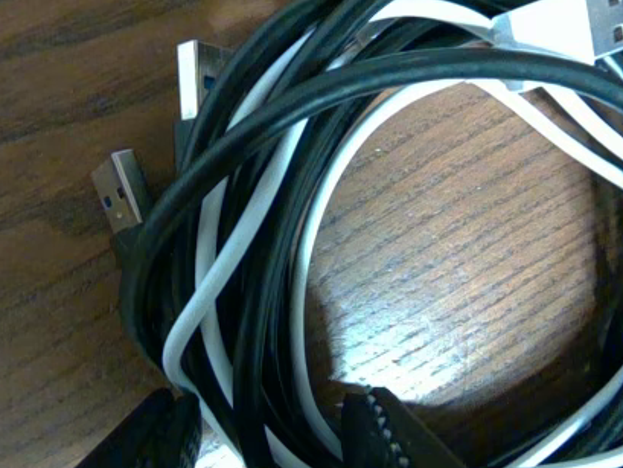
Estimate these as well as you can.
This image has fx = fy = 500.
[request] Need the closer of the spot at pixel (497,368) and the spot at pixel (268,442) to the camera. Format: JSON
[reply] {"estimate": "spot at pixel (268,442)"}
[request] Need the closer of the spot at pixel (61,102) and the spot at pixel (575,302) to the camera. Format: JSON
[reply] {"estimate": "spot at pixel (61,102)"}
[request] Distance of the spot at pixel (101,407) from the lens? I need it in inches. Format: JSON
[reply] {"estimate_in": 3.8}
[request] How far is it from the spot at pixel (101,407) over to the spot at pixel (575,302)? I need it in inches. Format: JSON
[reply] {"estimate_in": 4.3}
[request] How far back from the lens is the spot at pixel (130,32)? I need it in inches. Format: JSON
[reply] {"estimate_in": 3.5}
